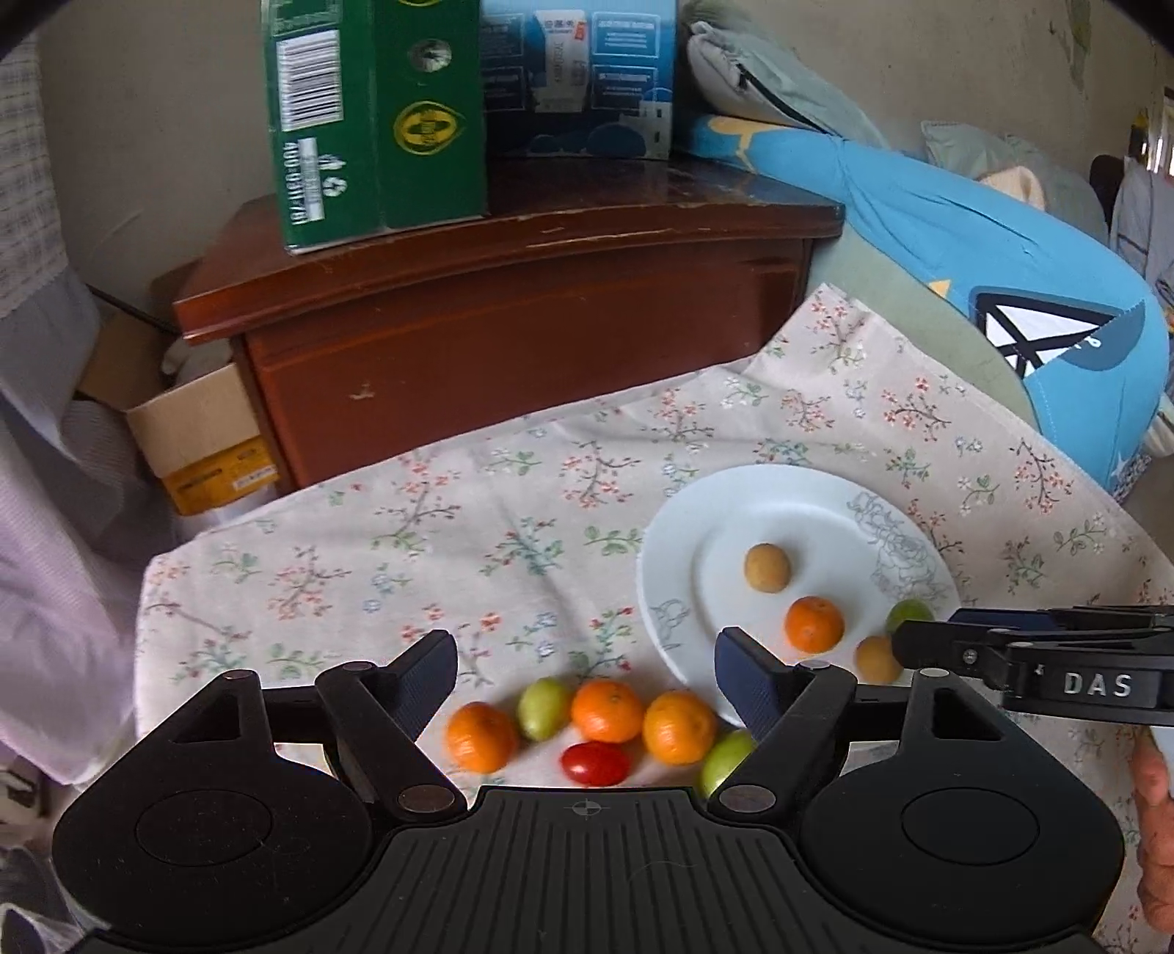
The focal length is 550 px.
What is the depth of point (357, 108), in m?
0.201
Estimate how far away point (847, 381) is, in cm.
42.4
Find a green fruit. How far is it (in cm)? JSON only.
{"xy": [544, 707], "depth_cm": 23.4}
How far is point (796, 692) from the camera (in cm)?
10.2
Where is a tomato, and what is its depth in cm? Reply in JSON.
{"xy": [588, 763], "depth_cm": 21.9}
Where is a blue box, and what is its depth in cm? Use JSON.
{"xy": [577, 81], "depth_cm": 42.0}
